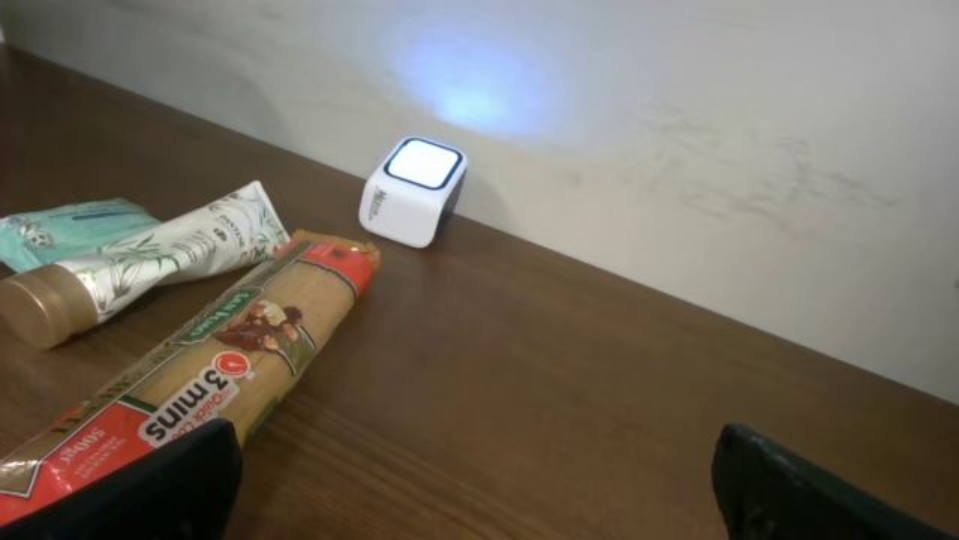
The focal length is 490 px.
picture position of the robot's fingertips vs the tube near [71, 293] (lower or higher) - Lower.
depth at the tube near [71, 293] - 0.298 metres.
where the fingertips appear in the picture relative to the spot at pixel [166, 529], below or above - Above.
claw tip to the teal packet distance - 0.399 metres.
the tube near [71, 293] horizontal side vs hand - Left.
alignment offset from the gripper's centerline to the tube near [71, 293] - 0.251 metres to the left, 0.067 metres down.
